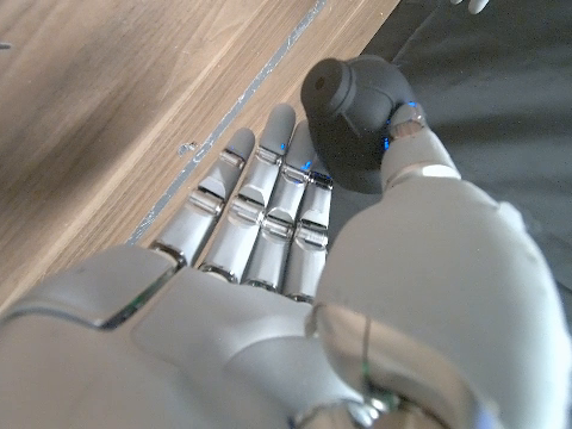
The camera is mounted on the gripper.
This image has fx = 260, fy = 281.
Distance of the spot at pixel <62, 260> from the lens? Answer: approximately 8.9 in
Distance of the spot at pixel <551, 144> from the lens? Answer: approximately 22.7 in
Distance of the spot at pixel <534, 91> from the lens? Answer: approximately 23.3 in
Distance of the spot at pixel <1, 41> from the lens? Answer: approximately 4.9 in
